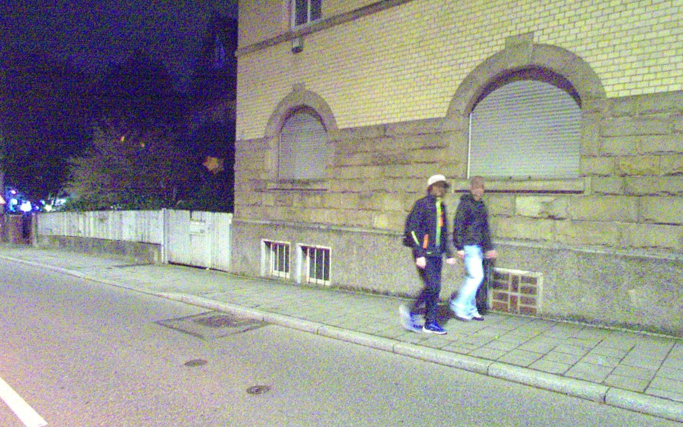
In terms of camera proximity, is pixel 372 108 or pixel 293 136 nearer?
pixel 372 108

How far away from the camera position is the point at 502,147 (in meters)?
6.64

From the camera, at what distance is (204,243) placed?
1211 centimetres

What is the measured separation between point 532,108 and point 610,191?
158 centimetres

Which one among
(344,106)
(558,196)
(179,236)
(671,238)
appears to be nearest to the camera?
(671,238)

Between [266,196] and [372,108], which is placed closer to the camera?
[372,108]

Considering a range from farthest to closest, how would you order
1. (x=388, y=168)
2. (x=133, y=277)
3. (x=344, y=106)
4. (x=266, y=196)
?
(x=133, y=277) > (x=266, y=196) > (x=344, y=106) > (x=388, y=168)

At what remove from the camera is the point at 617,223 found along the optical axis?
5.39 metres

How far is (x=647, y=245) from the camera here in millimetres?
5156

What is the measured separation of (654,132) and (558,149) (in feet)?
3.89

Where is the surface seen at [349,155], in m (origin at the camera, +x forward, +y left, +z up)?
(8.52, -0.15, 1.02)

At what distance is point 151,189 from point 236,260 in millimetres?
8310

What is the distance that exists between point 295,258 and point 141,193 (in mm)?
10829

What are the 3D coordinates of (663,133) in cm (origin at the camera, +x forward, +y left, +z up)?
(504, -360, 87)

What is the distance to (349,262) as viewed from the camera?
8.44m

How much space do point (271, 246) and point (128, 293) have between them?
287cm

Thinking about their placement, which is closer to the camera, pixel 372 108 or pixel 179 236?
pixel 372 108

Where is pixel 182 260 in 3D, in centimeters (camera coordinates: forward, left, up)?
(1301, 428, -123)

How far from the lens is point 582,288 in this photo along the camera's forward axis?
18.4 feet

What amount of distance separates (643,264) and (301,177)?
6.42 meters

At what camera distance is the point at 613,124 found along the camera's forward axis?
5.40 m

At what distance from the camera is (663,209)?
5058 millimetres

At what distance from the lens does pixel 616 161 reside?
5384mm
